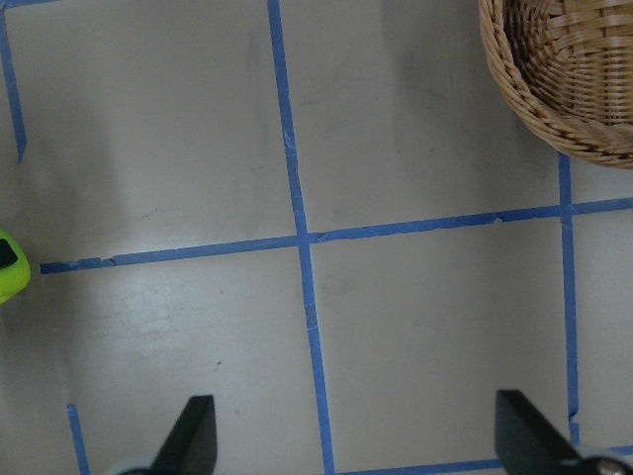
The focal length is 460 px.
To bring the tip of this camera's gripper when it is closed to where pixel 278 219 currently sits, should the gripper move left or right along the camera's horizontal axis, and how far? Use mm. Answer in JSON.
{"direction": "left", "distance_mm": 48}

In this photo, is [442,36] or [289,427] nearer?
[442,36]

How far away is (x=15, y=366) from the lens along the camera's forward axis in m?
0.448

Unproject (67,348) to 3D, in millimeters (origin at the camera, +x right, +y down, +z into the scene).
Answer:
(-242, 108, 444)

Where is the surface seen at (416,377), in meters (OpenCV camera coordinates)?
(0.093, 0.133, 0.437)

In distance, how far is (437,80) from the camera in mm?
398

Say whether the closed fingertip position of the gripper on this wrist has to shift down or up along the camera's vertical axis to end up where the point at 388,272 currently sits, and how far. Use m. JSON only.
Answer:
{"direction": "up", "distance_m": 0.025}

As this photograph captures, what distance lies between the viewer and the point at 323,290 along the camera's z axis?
0.427 meters

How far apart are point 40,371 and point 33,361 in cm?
1.2

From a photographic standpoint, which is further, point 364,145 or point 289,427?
point 289,427

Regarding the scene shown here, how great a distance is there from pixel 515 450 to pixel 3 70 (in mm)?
485

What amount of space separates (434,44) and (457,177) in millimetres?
116

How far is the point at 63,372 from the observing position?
1.467 ft

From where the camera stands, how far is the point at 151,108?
40.9 cm

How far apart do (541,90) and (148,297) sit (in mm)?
393

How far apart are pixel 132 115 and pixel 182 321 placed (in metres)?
0.194

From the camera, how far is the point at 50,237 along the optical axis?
42.8cm

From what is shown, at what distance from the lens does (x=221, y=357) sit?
440 millimetres

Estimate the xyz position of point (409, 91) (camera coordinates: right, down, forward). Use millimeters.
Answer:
(79, -127, 400)

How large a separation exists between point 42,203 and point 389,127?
32.5cm

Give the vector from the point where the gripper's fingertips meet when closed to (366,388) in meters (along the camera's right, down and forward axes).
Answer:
(0.034, 0.087, 0.280)

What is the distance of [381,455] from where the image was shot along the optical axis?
0.450 metres

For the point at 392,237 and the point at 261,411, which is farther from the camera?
the point at 261,411

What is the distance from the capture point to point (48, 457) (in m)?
0.461

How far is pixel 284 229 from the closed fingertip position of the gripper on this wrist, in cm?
27.2
